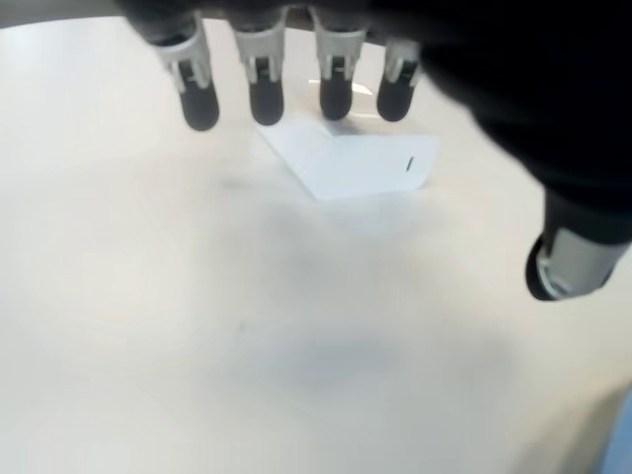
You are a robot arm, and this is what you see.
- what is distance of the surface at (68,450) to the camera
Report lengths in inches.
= 2.8
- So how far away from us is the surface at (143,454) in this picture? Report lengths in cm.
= 7.7
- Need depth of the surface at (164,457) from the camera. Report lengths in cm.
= 7.8
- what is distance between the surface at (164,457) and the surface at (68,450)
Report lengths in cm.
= 2.5
